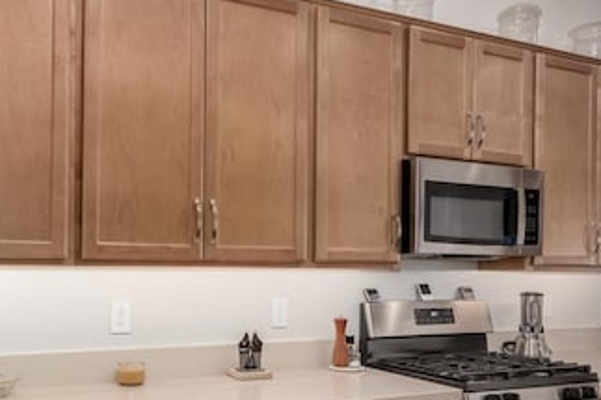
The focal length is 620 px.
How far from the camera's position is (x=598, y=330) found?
3.74 meters

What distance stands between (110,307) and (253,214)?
664mm

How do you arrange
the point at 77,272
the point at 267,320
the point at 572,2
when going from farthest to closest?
the point at 572,2 > the point at 267,320 > the point at 77,272

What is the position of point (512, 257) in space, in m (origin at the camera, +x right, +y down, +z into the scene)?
(1.02, 0.29, 3.14)

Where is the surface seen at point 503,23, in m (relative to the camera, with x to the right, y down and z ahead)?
(1.01, -0.88, 3.40)

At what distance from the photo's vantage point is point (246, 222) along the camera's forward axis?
2.30 m

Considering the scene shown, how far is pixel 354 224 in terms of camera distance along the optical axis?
2.56 m

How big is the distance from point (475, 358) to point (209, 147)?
161cm

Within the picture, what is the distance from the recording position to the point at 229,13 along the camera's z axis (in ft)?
7.70

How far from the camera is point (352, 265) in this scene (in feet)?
8.40

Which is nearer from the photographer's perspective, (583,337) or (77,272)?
(77,272)

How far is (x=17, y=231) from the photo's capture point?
6.11 ft

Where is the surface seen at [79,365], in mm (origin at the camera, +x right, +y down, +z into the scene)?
(-831, 620, 2183)

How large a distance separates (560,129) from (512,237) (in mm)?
631

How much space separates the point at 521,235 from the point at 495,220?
0.15 meters

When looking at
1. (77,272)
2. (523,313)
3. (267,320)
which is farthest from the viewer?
(523,313)

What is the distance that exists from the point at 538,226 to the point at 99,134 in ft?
6.85

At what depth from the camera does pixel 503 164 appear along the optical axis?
303 cm

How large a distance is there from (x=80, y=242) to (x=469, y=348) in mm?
2020

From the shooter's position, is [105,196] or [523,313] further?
[523,313]

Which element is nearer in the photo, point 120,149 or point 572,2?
point 120,149

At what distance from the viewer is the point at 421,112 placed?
2.78 meters

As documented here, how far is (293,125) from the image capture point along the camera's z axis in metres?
2.45
